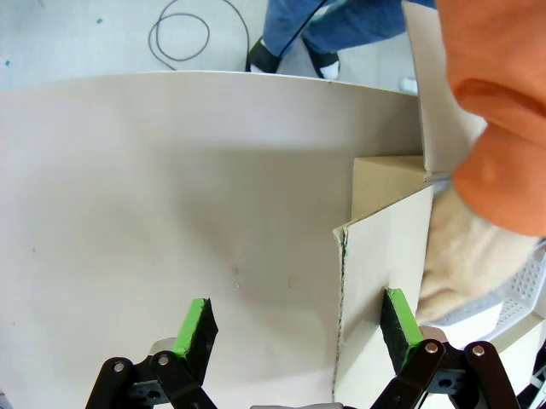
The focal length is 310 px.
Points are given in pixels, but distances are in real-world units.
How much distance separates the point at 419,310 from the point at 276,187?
0.155m

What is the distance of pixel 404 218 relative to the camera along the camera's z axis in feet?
0.492

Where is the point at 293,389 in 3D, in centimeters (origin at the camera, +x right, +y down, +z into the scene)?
(2.4, 21.7, 32.9)

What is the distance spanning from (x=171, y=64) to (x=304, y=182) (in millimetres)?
948

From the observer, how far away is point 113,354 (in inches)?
10.21

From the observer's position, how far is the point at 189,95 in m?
0.232

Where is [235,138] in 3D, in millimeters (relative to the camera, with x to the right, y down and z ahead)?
(-31, -58, 250)

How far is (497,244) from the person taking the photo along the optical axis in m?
0.154

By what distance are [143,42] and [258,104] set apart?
0.974 meters

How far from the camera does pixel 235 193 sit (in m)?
0.259

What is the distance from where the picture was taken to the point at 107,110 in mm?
216

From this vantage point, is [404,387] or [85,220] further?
[85,220]

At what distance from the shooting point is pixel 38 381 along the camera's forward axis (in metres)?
0.241

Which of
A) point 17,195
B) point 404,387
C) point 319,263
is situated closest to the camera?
point 404,387

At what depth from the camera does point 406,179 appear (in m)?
0.208

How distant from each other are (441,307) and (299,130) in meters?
0.185

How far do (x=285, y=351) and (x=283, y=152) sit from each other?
208 mm

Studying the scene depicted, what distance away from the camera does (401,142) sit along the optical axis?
295 mm

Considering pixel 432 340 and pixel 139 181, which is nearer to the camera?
pixel 432 340

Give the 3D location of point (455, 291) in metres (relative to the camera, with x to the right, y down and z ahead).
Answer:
(0.129, 0.058, 0.187)

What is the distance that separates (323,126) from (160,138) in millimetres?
141

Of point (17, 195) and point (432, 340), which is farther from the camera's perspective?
point (17, 195)

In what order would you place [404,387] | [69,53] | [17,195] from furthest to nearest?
[69,53], [17,195], [404,387]
